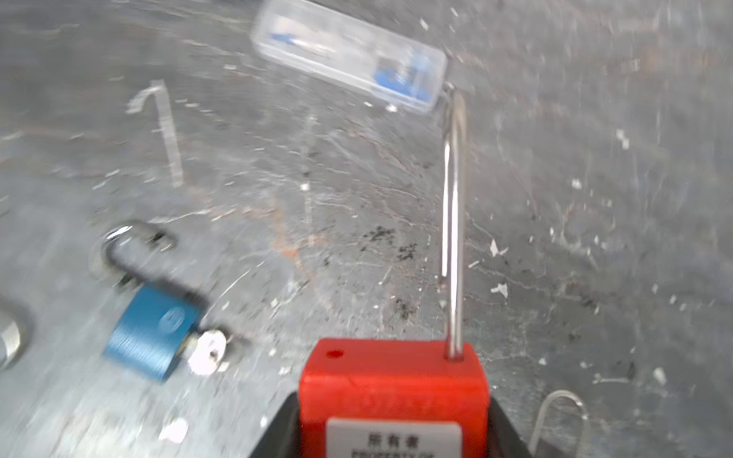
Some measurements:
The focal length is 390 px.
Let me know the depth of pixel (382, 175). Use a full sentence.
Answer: Pixel (382, 175) has a depth from the camera of 255 mm.
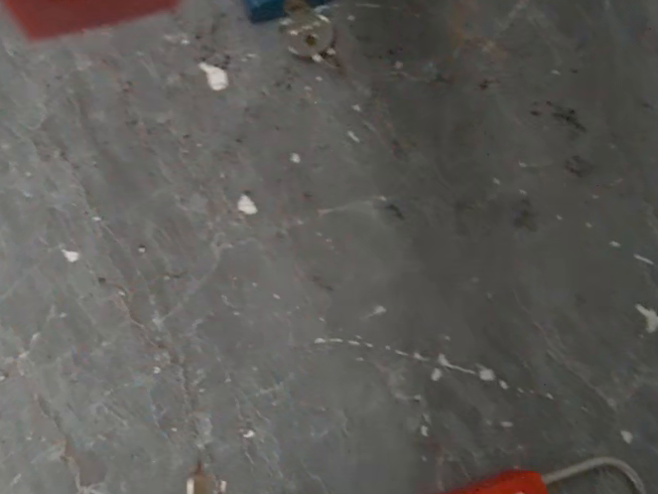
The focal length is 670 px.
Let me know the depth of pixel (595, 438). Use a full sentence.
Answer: Pixel (595, 438) has a depth from the camera of 285 mm.
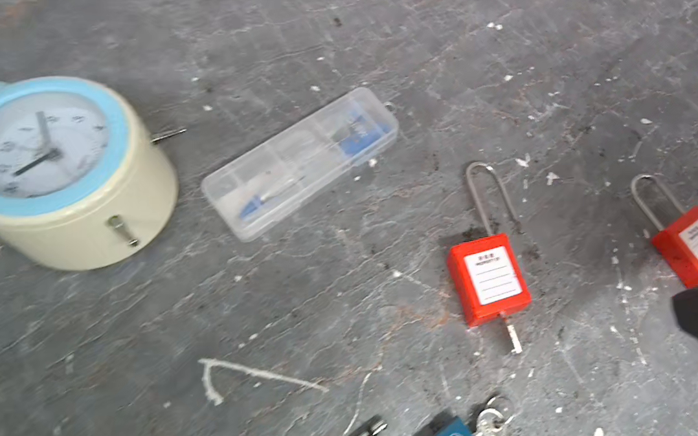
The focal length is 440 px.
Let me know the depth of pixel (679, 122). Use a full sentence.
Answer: Pixel (679, 122) has a depth from the camera of 331 mm.
